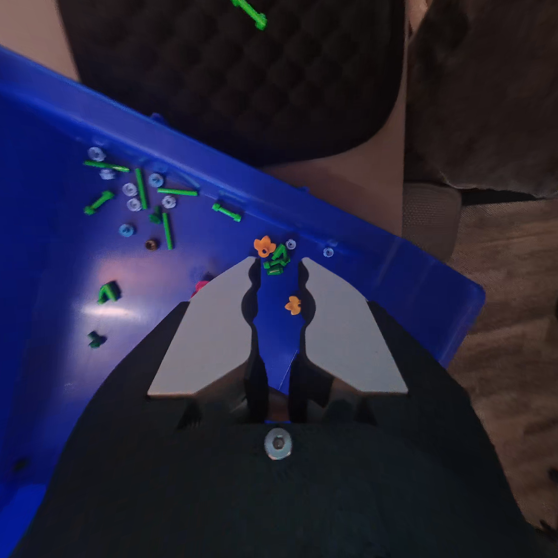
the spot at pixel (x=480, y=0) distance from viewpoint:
0.141 m
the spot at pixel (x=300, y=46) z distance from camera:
0.131 m
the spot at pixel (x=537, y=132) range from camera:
0.158 m
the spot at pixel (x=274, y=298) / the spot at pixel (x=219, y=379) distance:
0.118 m
